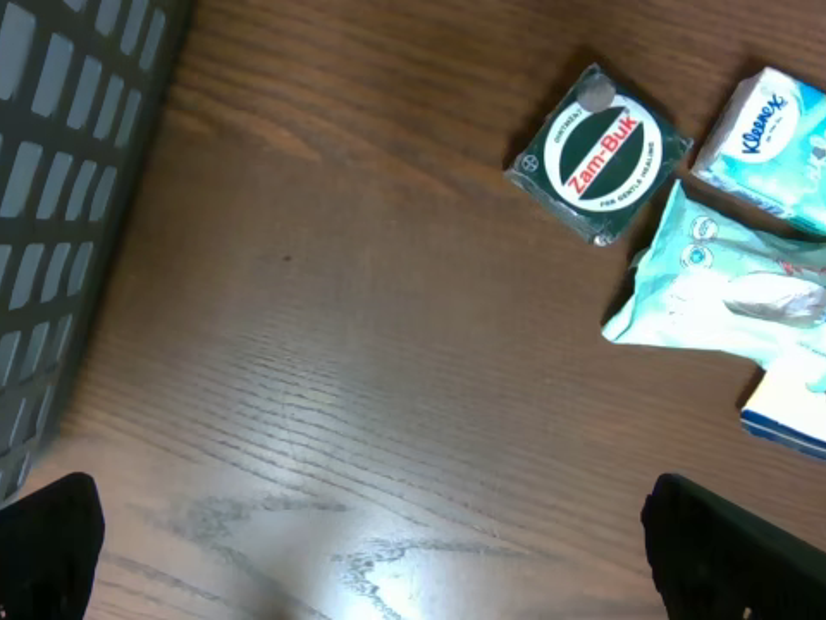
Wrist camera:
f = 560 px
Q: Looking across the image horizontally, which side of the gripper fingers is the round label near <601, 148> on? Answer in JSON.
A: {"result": "right"}
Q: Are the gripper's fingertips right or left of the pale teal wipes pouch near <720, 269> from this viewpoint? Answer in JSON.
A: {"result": "left"}
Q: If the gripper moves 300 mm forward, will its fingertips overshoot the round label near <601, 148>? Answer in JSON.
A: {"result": true}
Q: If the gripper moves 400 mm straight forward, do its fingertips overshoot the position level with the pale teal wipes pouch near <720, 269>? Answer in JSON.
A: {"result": true}
